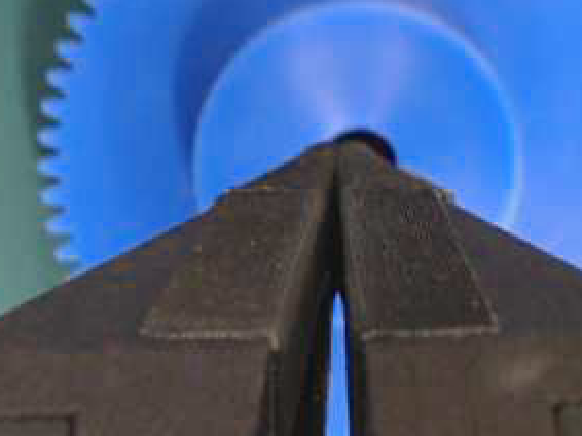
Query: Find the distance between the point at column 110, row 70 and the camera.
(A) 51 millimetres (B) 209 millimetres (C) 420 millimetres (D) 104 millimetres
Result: B
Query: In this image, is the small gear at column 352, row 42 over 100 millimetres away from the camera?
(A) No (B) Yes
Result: B
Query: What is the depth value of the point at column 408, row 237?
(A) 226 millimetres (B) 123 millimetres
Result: B
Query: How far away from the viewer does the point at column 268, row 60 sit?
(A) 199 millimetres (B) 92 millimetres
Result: A
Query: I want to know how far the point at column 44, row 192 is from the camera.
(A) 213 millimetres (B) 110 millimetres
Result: A
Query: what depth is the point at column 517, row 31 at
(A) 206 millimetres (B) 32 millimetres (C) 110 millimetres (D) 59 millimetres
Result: A
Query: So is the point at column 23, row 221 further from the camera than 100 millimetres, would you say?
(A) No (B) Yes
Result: B
